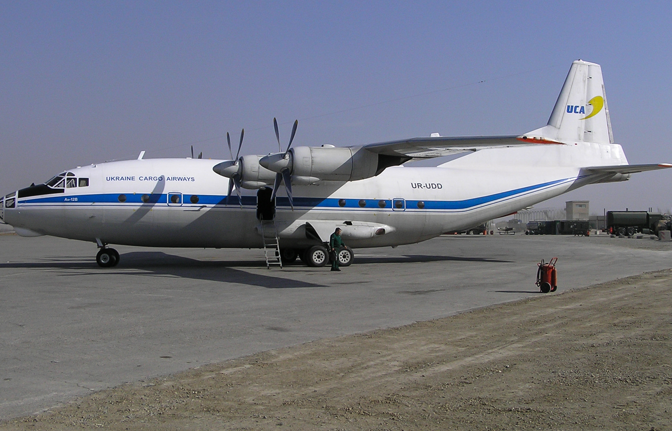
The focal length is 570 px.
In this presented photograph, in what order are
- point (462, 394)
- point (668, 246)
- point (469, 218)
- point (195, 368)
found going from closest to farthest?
point (462, 394)
point (195, 368)
point (469, 218)
point (668, 246)

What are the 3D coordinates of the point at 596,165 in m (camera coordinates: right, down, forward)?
(12.16, -2.33, 26.59)

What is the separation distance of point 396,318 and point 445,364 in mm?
3671

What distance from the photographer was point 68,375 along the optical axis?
6.74 m

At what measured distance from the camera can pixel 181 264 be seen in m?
23.8

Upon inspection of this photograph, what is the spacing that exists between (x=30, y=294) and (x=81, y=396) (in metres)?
9.08

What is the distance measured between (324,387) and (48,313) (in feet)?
23.7

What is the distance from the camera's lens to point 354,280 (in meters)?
17.9

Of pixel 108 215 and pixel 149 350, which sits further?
pixel 108 215

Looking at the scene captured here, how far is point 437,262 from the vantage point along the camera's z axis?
2563 cm

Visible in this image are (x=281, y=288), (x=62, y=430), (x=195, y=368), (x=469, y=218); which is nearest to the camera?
(x=62, y=430)

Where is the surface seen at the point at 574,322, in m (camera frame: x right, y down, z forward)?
(4.34, 1.95, 10.40)

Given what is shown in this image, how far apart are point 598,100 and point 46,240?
2087 inches

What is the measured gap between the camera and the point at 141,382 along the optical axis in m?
6.46

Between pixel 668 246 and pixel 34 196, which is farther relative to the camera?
pixel 668 246

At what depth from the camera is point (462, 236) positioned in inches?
2438

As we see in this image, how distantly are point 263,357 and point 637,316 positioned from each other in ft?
24.5

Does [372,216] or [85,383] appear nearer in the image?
[85,383]

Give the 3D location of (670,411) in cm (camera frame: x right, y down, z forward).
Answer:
(312, 183, 535)

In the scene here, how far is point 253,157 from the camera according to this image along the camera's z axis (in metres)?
20.5

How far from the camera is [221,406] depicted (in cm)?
557

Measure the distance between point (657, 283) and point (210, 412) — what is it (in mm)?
15305

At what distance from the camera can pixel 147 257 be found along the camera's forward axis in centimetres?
2787
